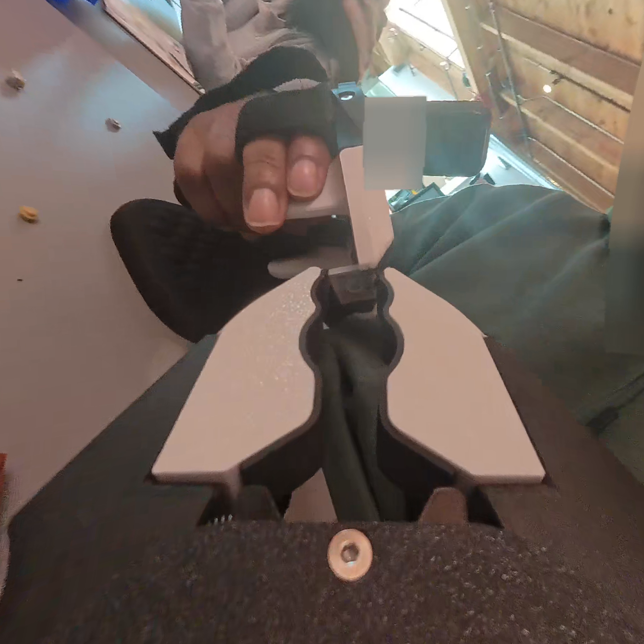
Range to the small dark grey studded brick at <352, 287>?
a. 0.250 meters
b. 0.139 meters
b

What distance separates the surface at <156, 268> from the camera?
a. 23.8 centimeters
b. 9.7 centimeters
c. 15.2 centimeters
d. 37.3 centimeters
a

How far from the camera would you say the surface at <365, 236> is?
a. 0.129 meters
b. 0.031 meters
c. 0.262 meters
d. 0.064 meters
a

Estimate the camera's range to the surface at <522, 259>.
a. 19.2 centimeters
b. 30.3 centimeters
b

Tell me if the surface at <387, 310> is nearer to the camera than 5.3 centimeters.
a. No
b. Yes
a

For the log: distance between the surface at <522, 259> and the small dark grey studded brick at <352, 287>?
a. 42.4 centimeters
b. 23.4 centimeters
b

